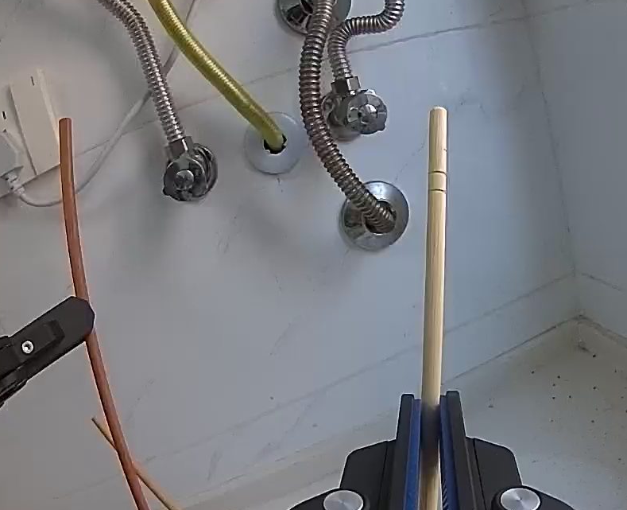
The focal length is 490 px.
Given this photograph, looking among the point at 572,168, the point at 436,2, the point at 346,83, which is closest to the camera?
the point at 346,83

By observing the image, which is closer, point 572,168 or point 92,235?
point 92,235

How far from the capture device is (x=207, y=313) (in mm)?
455

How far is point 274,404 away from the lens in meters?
0.491

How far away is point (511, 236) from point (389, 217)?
184mm

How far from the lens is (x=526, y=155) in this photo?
0.480 m

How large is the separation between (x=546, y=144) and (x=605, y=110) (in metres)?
0.098

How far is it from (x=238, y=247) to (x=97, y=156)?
15.6cm

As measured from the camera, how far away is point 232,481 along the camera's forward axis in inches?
19.66

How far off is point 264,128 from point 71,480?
0.425 metres

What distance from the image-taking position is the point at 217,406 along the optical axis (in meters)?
0.479

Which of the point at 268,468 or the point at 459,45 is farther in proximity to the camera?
the point at 268,468

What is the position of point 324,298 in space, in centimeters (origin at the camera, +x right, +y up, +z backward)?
(1.1, -4.2, -47.5)

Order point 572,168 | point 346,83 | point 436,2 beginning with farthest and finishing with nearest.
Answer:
point 572,168 → point 436,2 → point 346,83

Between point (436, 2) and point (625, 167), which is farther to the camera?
point (436, 2)

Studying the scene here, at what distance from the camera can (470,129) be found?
0.462 meters

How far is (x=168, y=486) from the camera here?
0.487 meters

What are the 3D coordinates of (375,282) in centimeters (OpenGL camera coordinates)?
(6.1, -2.7, -48.2)

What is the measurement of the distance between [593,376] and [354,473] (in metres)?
0.510

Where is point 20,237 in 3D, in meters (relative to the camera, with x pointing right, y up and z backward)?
(-0.278, 0.021, -0.400)

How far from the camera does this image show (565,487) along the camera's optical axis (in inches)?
14.38

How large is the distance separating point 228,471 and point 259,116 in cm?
36.5

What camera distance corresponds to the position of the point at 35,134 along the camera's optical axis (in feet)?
1.224
